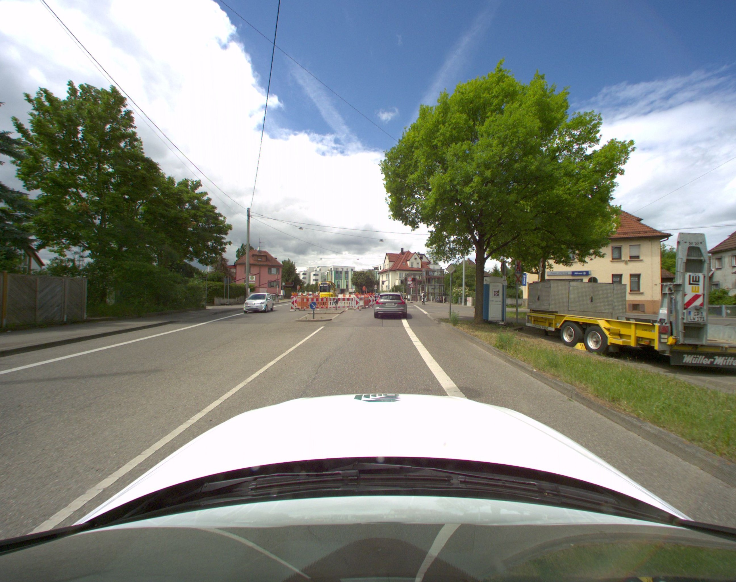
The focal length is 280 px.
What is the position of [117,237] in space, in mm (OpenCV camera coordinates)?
(-12674, -2526, 13643)

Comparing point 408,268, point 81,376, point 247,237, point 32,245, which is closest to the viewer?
point 81,376

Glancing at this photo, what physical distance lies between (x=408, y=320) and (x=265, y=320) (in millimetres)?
7753

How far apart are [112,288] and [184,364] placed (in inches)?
501

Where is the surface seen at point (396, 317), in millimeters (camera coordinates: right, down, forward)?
(1327, 1602, 15866)

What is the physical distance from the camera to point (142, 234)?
1441 cm

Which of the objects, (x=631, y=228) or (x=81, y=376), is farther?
(x=631, y=228)

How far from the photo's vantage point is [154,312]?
1648cm

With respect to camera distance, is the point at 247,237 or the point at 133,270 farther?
the point at 247,237

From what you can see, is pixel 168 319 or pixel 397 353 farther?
pixel 168 319

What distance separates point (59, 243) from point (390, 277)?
62.1m

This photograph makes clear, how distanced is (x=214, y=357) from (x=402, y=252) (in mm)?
73193

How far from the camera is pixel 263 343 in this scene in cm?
830

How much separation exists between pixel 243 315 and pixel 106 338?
28.7 feet

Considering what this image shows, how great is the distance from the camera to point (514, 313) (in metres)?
19.7

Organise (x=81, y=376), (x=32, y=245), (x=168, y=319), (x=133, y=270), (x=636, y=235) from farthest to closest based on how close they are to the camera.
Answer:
(x=636, y=235) > (x=133, y=270) > (x=168, y=319) > (x=32, y=245) > (x=81, y=376)

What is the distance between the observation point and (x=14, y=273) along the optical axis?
9700 mm

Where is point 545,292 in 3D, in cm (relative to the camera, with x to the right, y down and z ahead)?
(601, 10, 959)

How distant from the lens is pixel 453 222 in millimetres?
9846

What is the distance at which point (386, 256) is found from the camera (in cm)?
7781

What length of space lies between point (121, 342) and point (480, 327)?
12.6 meters

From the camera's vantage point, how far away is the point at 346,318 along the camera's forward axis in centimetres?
1537

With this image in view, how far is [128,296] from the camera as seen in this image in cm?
1489
